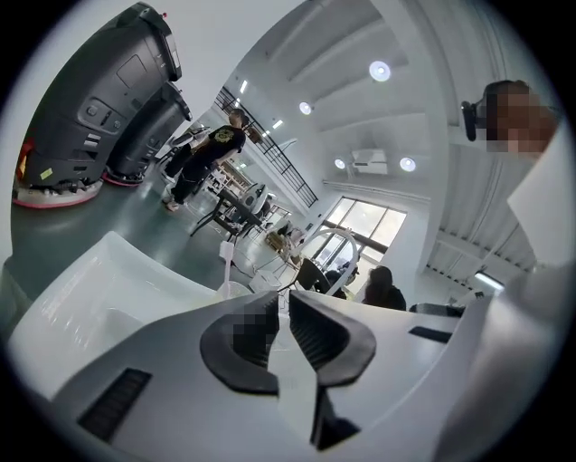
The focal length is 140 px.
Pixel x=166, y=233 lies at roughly 3.3 feet from the camera.
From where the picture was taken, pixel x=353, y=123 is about 13.6 feet away.
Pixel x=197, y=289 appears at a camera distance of 0.7 feet.
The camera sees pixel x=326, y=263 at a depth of 18.0 feet.
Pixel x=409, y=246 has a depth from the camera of 11.5 feet.
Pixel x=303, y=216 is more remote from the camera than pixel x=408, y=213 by 12.0 feet.
